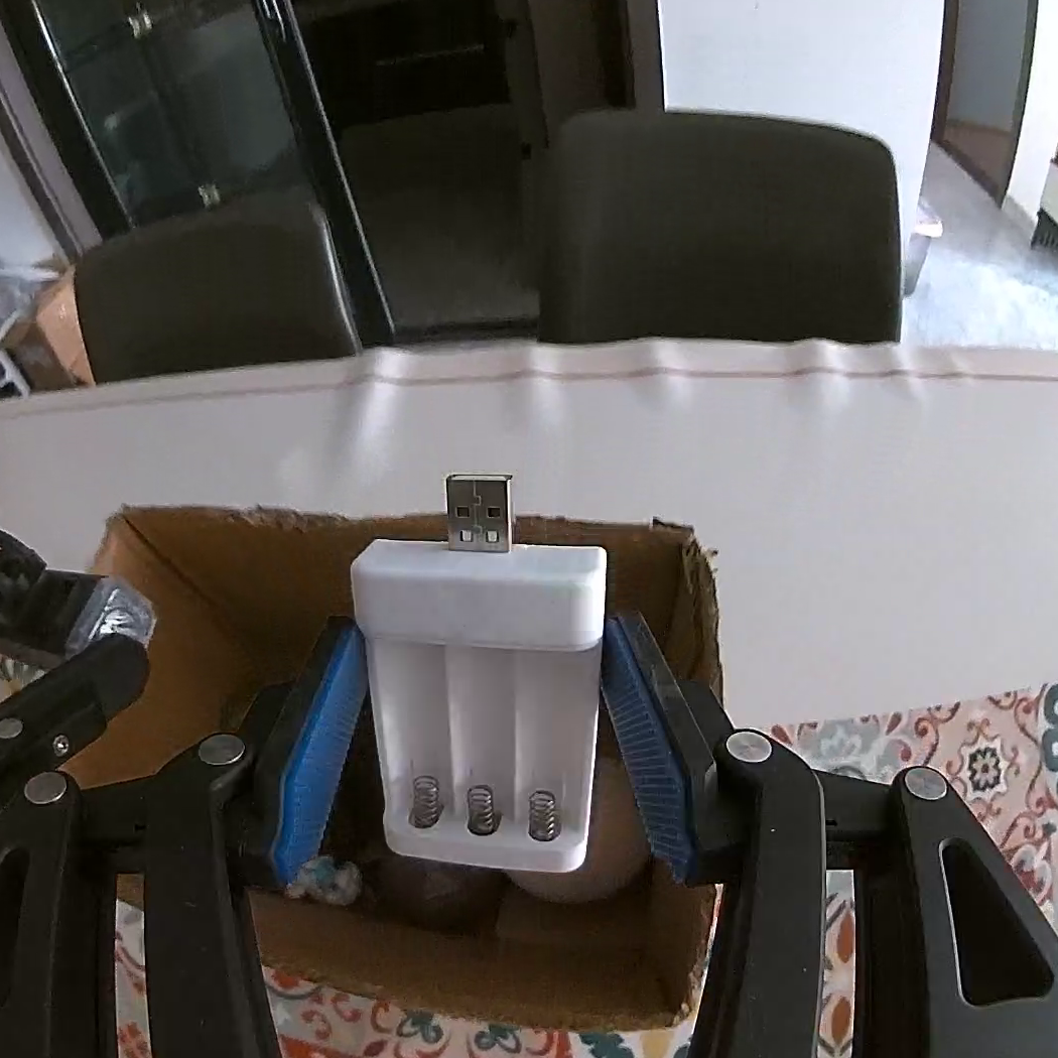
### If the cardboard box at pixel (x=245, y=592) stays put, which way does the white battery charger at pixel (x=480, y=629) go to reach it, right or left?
left

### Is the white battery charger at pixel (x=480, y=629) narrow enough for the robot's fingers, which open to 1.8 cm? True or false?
False

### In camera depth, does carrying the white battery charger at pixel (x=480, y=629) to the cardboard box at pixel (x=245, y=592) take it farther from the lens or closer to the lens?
farther

